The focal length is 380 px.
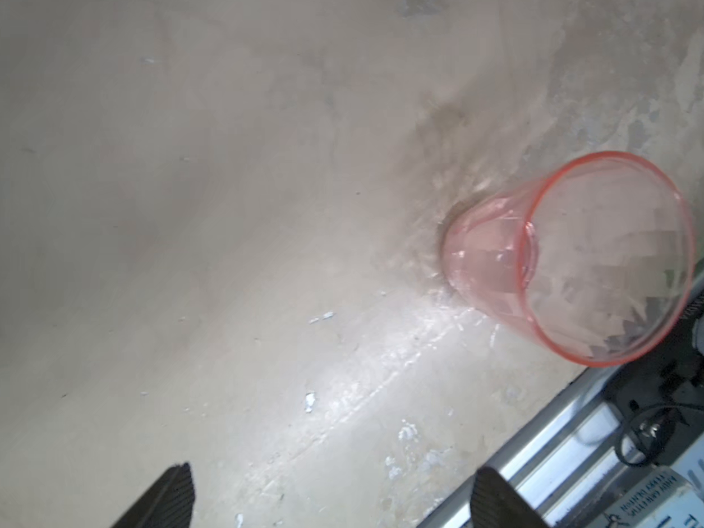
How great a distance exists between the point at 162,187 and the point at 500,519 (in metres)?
0.211

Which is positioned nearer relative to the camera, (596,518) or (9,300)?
(9,300)

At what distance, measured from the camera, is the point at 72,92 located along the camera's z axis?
0.649ft

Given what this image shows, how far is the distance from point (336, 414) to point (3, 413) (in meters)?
0.188

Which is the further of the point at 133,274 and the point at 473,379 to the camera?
the point at 473,379

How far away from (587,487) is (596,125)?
9.29 inches

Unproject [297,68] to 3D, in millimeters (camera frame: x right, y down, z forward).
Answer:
(-33, -107, 222)

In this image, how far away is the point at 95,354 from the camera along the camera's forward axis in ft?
0.672

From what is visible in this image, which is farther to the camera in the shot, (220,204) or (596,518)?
(596,518)

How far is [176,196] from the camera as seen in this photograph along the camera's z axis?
0.692 feet

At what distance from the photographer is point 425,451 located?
248 mm

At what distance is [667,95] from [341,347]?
276 mm

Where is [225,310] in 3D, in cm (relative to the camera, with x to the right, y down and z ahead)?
(-7.6, 2.6, 21.9)

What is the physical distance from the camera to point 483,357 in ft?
0.835

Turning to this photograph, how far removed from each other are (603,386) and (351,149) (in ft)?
0.775

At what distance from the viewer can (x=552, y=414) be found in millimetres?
269

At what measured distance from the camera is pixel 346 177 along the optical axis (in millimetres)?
231

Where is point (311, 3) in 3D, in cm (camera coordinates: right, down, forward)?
(-2.5, -14.3, 22.3)

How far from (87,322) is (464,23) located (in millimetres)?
281

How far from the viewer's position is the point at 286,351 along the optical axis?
0.227 meters

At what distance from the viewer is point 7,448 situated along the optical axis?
7.75 inches
